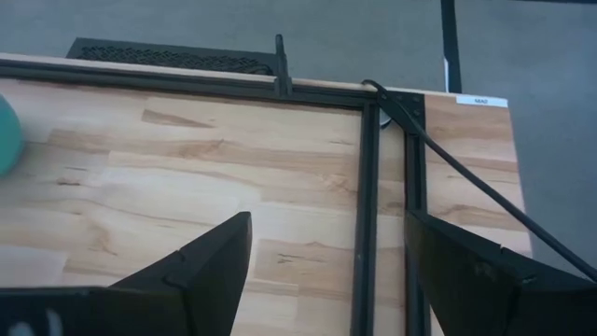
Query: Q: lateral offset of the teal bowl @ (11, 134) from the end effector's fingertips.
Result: Left 35.4 cm
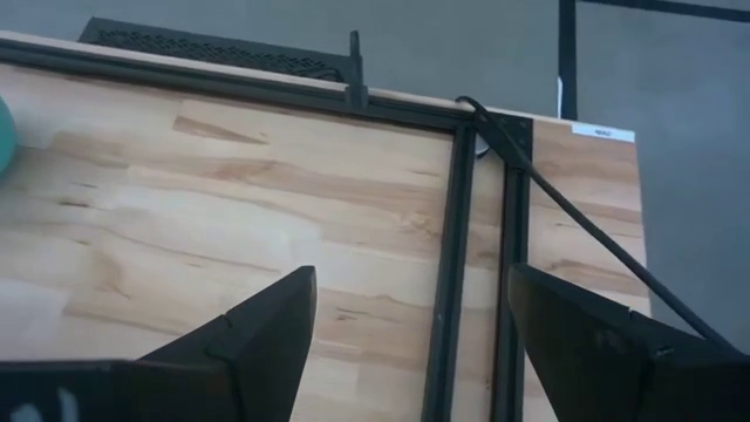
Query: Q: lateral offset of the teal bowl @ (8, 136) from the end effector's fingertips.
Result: Left 35.7 cm
